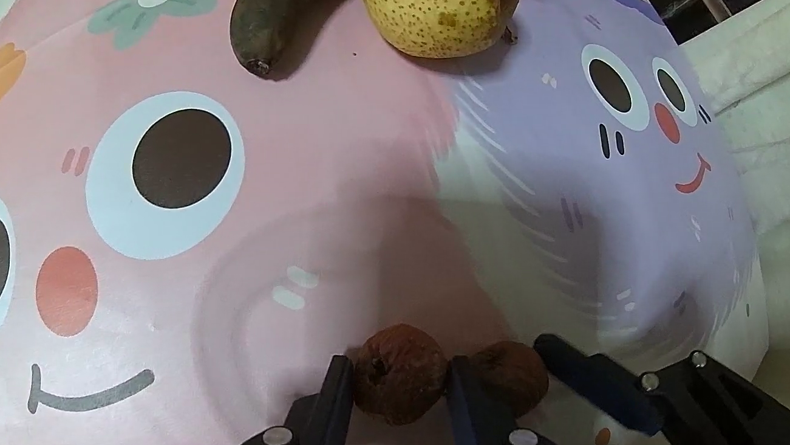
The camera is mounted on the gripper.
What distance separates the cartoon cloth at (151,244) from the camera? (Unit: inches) 4.5
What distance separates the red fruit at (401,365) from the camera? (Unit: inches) 4.3
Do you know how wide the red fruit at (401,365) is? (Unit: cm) 2.9
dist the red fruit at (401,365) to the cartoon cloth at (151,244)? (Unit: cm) 9.7
